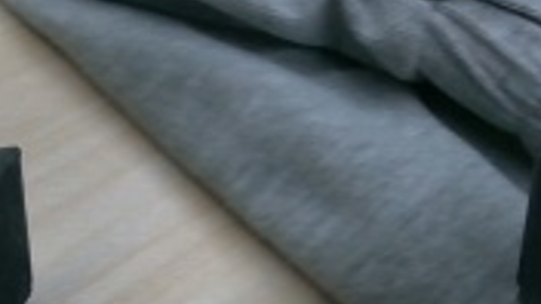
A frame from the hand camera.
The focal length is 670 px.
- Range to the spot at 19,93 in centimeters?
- 13.2 cm
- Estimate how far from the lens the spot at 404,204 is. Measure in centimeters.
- 12.1 cm
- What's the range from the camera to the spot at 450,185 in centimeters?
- 12.3 cm
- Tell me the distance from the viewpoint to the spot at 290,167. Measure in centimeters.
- 12.5 cm
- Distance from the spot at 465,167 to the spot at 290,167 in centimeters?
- 3.2 cm
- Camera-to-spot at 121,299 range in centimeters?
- 11.5 cm
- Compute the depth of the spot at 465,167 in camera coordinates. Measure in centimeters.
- 12.5 cm
